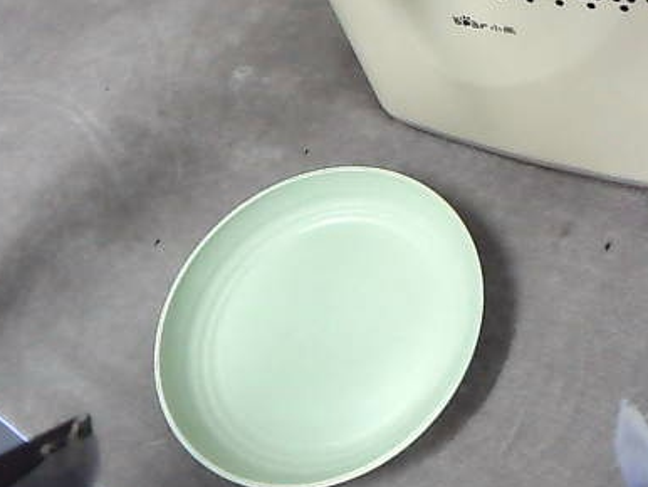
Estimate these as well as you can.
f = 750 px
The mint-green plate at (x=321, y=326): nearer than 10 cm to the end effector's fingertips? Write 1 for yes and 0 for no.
0
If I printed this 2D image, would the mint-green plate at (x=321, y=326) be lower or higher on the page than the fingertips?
higher
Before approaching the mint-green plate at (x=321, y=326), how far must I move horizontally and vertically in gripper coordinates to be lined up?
left 2.5 cm, then down 10.7 cm
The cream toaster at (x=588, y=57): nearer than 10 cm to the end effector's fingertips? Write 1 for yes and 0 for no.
0
